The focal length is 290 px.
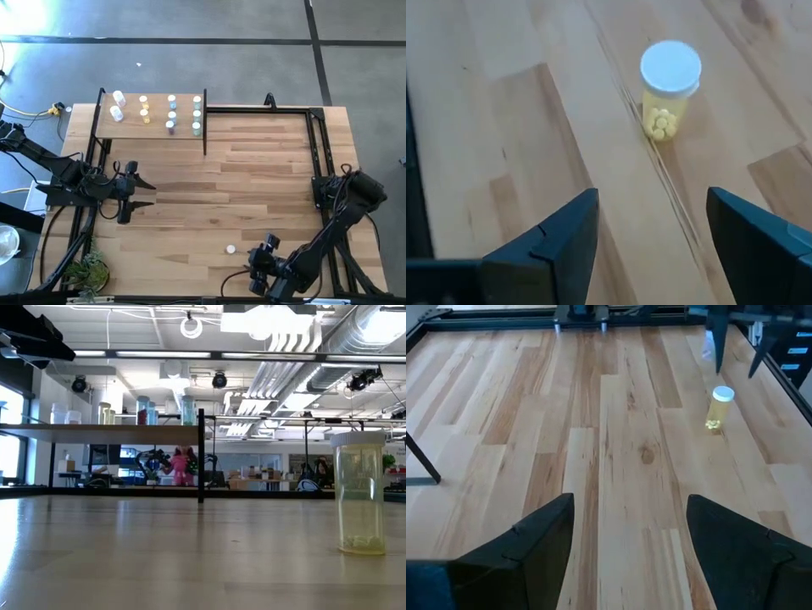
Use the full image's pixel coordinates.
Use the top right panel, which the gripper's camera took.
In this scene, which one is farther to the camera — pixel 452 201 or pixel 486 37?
pixel 486 37

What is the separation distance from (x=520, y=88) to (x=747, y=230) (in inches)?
6.59

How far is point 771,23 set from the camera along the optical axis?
0.195 metres

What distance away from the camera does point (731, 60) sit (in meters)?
0.189

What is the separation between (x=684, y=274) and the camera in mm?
149

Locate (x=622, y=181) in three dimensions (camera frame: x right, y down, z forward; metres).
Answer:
(0.008, 0.017, 0.168)

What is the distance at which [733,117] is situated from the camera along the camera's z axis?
17.5 centimetres

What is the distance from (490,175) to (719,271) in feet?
0.460

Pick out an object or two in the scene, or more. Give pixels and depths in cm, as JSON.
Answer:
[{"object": "yellow bottle", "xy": [669, 91], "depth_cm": 11.7}]

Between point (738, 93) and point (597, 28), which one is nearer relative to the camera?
point (738, 93)

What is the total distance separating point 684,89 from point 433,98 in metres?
0.169

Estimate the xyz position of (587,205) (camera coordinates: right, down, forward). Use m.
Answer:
(-0.006, 0.016, 0.087)

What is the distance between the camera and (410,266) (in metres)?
0.036

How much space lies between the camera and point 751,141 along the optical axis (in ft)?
0.553

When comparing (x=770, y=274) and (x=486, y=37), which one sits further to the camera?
(x=486, y=37)

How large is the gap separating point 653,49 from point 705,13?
11.1 cm

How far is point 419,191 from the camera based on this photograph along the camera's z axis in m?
0.176

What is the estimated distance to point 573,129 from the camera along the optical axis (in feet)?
0.598
